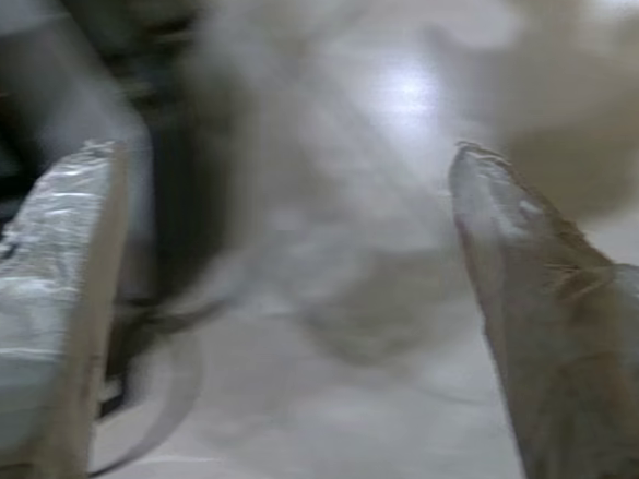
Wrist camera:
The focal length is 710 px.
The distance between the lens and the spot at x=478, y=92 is 63.0 cm.
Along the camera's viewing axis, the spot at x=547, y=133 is 62.6 cm out.
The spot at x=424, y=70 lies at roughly 63.7 cm from the camera.
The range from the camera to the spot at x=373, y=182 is 69.1 cm.
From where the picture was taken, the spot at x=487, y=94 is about 62.9 cm away.
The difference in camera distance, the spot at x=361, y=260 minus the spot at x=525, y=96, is 10.4 cm.
